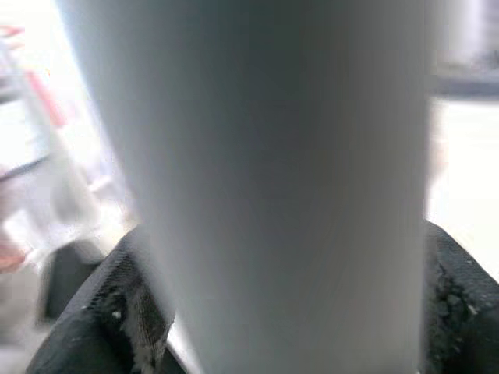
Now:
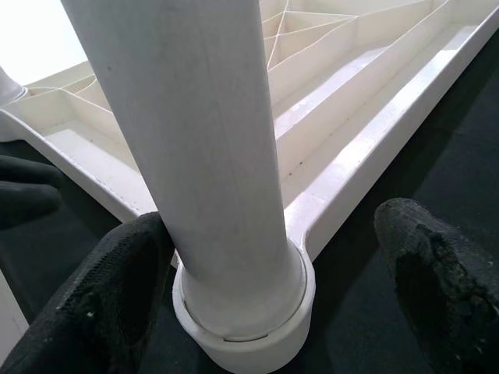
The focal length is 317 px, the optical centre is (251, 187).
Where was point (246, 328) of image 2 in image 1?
out of view
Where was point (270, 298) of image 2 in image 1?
out of view
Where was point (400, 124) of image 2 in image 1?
out of view
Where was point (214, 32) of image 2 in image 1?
moved
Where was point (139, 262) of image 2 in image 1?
on the gripper
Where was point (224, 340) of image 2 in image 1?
out of view
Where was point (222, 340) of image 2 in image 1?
out of view
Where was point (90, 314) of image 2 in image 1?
on the gripper
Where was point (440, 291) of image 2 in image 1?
on the gripper
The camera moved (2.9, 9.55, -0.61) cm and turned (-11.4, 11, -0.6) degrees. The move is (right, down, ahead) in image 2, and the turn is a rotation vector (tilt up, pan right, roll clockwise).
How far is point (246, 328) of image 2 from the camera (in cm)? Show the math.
Match in image 1: out of view, so can't triangulate
Estimated depth ≈ 9.3 cm
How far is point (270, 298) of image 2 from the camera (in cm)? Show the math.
Match in image 1: out of view, so can't triangulate
Estimated depth ≈ 9.2 cm
